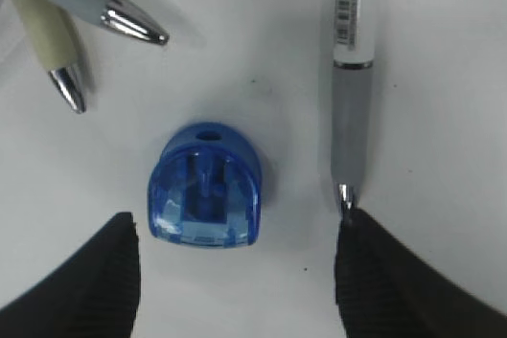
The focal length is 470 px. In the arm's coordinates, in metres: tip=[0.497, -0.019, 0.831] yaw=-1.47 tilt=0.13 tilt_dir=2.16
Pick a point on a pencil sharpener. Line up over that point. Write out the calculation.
Pencil sharpener: at (204, 187)
Where the gripper would land: (242, 168)
Offset right in the image ≈ -0.012 m
Offset up in the image ≈ -0.007 m
Image right, in the arm's axes = (cos(yaw), sin(yaw)) = (cos(-1.47), sin(-1.47)) = (0.101, -0.995)
Image up, in the arm's axes = (-sin(yaw), cos(yaw)) = (0.995, 0.101)
Move = offset right × image right + offset up × image up = -0.012 × (0.101, -0.995) + (-0.007) × (0.995, 0.101) = (-0.008, 0.011) m
Target = tip + move = (0.497, -0.019) + (-0.008, 0.011) = (0.489, -0.008) m
Length of the move = √((-0.008)² + 0.011²) = 0.014 m
Lined up before the move (within 0.02 m)? 0.014 < 0.02, so yes
